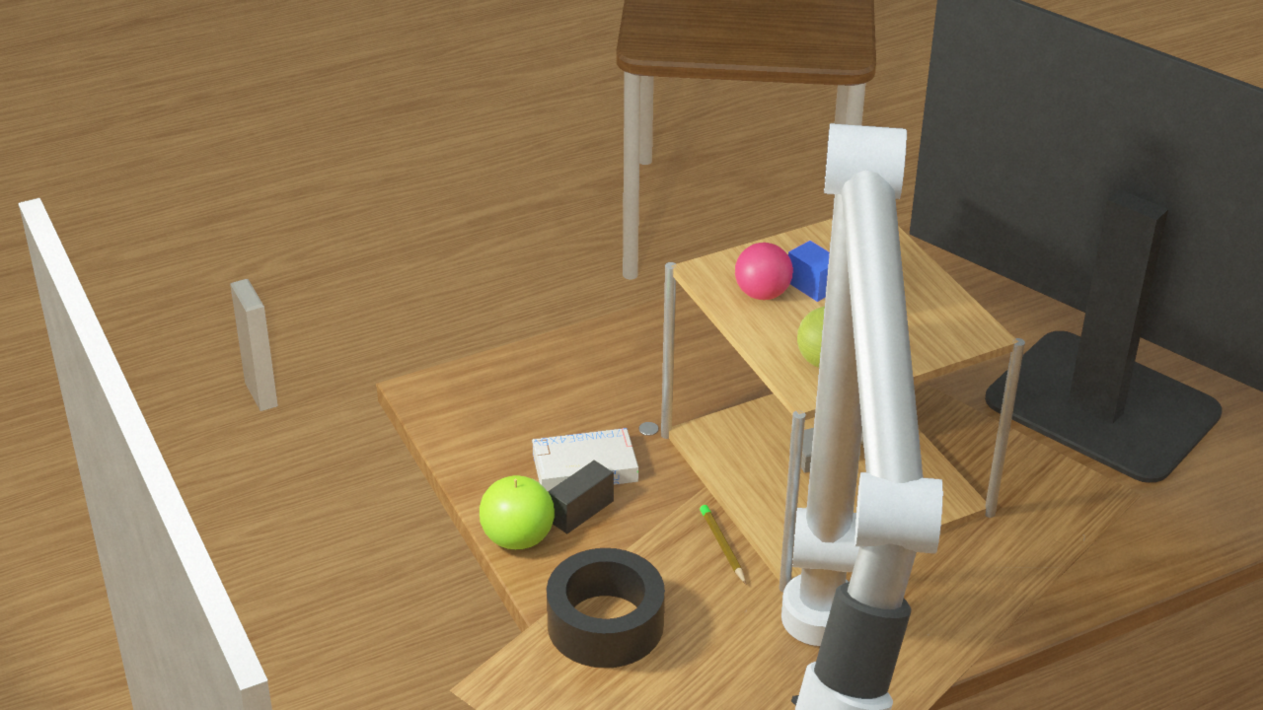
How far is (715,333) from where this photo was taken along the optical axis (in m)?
2.26

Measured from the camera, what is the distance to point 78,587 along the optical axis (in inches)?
116.77

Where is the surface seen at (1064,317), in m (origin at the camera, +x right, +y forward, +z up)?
(0.505, 2.289, 0.044)

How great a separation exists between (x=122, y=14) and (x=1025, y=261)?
2766 mm

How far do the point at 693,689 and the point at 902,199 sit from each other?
6.885 ft

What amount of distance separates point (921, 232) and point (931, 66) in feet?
0.69

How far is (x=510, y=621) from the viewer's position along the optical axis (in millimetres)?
2919

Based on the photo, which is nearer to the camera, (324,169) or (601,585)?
(601,585)

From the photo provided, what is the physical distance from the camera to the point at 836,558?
5.958 feet

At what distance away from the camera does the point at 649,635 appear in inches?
73.14

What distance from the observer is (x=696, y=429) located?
83.16 inches

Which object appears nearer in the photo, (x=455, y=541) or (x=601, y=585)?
(x=601, y=585)

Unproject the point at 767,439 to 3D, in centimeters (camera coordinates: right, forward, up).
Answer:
(14.5, 210.1, -9.0)

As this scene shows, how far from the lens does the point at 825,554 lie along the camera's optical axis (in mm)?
1815

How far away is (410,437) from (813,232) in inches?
19.13

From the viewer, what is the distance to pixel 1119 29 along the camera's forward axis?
4314 mm

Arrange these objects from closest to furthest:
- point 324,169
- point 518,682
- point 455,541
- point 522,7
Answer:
point 518,682
point 455,541
point 324,169
point 522,7
